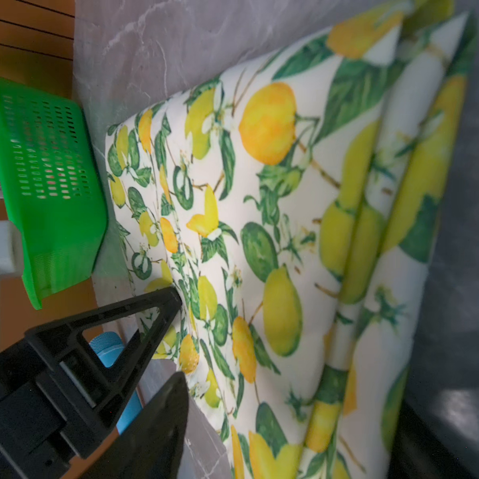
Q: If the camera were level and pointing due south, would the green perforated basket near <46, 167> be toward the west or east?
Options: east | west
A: east
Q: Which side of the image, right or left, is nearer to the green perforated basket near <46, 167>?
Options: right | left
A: left
